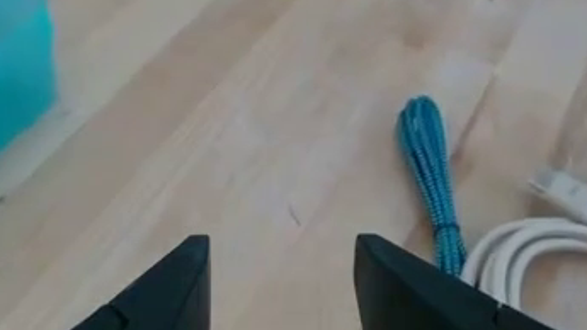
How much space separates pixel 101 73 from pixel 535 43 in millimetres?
288

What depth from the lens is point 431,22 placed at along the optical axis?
39.1 cm

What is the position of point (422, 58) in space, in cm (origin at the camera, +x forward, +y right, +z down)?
(37.0, 8.3, -6.9)

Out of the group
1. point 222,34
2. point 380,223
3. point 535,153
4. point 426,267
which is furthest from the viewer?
point 222,34

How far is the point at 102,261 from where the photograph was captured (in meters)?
0.262

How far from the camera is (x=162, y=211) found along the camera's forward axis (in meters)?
0.282

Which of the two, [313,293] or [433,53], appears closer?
[313,293]

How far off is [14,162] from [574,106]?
13.13 inches

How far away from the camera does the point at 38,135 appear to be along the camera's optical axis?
0.983 feet

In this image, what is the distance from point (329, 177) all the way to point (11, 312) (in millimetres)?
174

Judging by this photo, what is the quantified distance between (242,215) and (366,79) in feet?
0.415

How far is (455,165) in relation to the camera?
321 millimetres

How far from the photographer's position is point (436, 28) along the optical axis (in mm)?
388

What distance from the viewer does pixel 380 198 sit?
0.302 metres

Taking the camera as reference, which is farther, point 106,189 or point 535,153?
point 535,153

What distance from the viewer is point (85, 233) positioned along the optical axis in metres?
0.269

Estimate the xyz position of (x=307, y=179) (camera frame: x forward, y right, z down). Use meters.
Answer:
(0.304, 0.006, 0.008)
